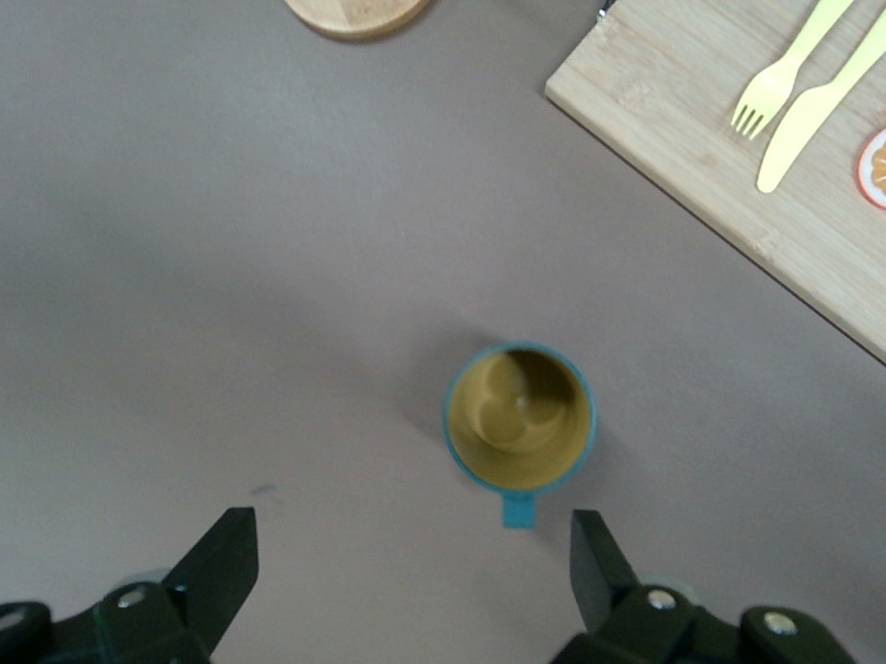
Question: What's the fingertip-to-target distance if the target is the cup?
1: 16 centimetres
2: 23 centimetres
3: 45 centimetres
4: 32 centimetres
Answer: 2

